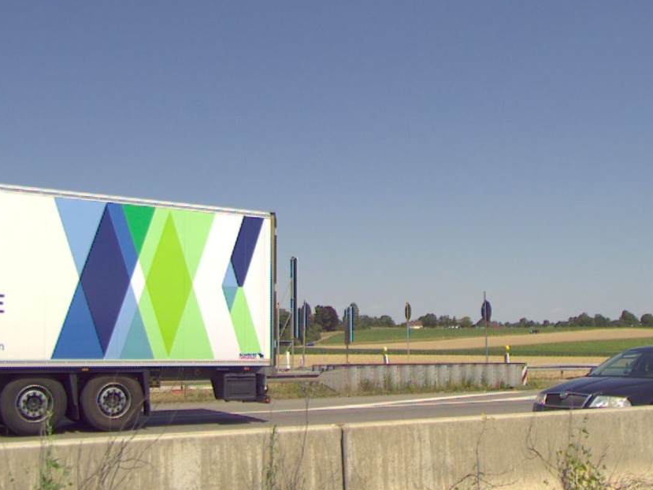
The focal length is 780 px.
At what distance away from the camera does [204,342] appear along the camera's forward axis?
14332 millimetres

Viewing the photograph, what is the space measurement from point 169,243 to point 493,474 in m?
9.51

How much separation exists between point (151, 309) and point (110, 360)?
114 centimetres

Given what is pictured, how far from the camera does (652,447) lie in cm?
682

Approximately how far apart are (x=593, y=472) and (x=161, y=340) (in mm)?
9527

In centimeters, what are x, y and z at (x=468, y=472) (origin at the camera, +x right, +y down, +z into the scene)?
(107, 164, 569)

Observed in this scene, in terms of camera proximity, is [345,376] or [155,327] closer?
[155,327]

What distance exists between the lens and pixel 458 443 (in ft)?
19.0

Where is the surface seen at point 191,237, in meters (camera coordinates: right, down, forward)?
(-2.49, -0.12, 14.45)

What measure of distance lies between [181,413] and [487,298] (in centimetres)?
1631

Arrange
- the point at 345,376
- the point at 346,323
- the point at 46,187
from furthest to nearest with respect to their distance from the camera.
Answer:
the point at 346,323 → the point at 345,376 → the point at 46,187

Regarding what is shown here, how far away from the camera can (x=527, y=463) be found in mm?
6062

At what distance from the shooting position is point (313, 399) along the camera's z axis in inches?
757

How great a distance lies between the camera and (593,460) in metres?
5.88

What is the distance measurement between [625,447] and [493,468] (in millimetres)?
1533

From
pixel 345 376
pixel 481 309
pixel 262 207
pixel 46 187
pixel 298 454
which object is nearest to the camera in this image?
pixel 298 454

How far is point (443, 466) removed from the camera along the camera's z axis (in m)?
5.62

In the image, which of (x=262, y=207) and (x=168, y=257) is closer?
(x=168, y=257)

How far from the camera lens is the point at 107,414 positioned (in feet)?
50.8

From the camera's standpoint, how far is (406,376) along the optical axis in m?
25.3

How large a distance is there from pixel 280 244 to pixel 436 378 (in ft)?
40.4

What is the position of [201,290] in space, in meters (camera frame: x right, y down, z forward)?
(-2.33, 0.81, 14.40)

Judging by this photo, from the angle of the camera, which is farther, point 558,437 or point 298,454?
point 558,437
